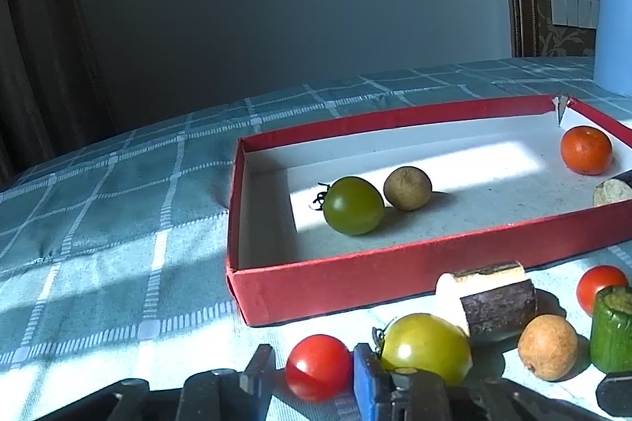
(1) If we cropped this photo down to only its right half, would the yellow-green tomato at (426, 348) still be in it?
[A] no
[B] yes
Solution: [B]
(2) To slide the yellow-green tomato at (426, 348) away from the centre of the photo, which side of it should you push on, right or left?
[A] left
[B] right
Solution: [A]
